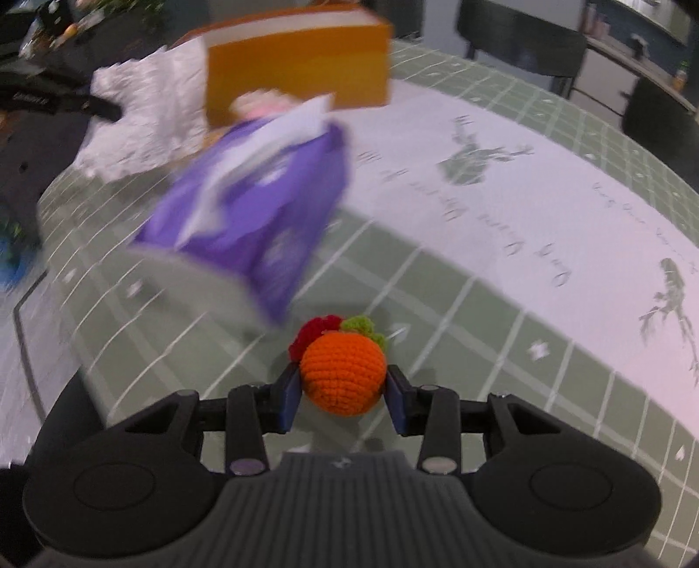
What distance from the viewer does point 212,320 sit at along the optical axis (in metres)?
0.219

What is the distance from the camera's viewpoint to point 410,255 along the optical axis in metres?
0.244

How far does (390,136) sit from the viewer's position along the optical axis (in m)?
0.336

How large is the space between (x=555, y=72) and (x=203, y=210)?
40.64 inches

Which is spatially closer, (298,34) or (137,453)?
(137,453)

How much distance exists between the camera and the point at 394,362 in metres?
0.200

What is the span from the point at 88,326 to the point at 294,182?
8.45 inches

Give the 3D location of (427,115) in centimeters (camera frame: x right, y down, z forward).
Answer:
(10.8, -22.7, 36.5)

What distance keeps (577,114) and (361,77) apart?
0.403 meters

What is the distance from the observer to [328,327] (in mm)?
159

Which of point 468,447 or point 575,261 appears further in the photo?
point 575,261

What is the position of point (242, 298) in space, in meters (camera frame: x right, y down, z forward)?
(-0.056, 0.004, 0.177)

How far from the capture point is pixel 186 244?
16.3cm

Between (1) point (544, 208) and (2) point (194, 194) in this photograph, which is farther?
(1) point (544, 208)

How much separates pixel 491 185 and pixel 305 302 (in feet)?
0.711

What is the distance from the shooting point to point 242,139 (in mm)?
195

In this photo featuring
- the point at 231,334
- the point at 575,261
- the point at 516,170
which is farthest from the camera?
the point at 516,170

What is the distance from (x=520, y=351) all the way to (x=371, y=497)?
0.634ft

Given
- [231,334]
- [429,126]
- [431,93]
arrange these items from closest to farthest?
[231,334], [429,126], [431,93]

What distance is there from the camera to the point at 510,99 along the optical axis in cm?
40.8

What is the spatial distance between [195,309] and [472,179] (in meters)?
0.277

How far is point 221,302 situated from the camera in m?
0.193

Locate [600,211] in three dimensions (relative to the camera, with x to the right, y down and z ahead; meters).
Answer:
(0.288, -0.090, 0.273)
